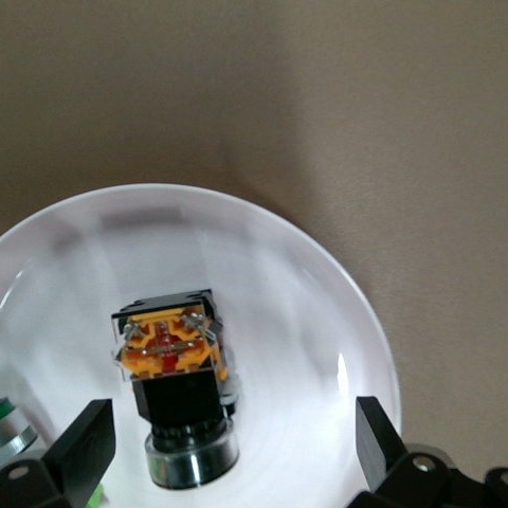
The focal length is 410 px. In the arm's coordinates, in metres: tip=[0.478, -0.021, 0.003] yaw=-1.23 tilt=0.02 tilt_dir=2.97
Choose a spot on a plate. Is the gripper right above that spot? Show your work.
Plate: pixel (22, 332)
Going straight down, the gripper lands at: (234, 404)
Error right in the image ≈ -0.084 m
Error up in the image ≈ 0.030 m
Image right, in the arm's axes = (cos(yaw), sin(yaw)) = (cos(-1.23), sin(-1.23)) = (0.334, -0.942)
Image up, in the arm's axes = (-sin(yaw), cos(yaw)) = (0.942, 0.334)
Move = error right * image right + error up * image up = -0.084 * (0.334, -0.942) + 0.030 * (0.942, 0.334) = (0.000, 0.089) m
New position = tip + move = (0.478, -0.021) + (0.000, 0.089) = (0.478, 0.068) m
Length of the move = sqrt(0.000^2 + 0.089^2) = 0.089 m
Lined up (within 0.02 m)? 0.089 >= 0.02, so no
